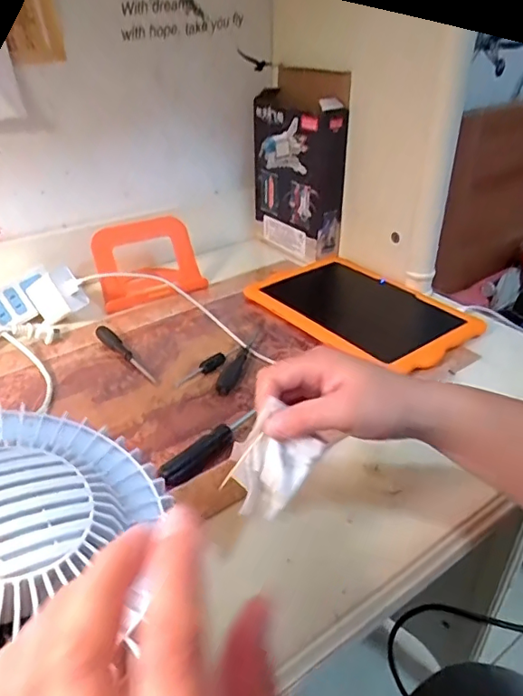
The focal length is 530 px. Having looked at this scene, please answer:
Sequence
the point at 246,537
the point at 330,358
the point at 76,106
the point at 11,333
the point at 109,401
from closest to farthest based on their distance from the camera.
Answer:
the point at 330,358 < the point at 246,537 < the point at 109,401 < the point at 11,333 < the point at 76,106

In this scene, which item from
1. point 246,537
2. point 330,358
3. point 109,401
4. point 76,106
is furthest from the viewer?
point 76,106

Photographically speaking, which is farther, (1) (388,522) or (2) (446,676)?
(2) (446,676)

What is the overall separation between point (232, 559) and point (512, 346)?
1.421 ft

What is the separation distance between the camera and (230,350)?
2.028ft

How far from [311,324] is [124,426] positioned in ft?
0.84

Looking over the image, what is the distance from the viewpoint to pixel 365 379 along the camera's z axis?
1.118 feet

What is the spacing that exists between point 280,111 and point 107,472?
62.3 centimetres

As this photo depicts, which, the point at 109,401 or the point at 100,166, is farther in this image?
the point at 100,166

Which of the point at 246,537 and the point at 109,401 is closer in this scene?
the point at 246,537

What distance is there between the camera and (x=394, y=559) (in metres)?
0.39

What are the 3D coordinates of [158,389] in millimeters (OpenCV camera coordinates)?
(-107, 43, 556)

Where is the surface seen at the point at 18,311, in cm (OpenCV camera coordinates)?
(-29.8, -4.5, 65.3)

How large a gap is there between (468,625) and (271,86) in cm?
95.7

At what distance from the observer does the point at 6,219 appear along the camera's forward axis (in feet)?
2.24

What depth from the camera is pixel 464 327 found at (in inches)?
25.23

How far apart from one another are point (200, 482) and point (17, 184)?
46.6 centimetres

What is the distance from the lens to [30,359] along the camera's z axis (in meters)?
0.59

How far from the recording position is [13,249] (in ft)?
2.26

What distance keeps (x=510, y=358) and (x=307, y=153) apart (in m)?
0.40

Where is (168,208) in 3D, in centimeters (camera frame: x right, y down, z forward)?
(-14.2, -21.4, 81.1)

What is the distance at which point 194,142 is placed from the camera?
2.538 feet

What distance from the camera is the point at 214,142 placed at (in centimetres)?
78.2
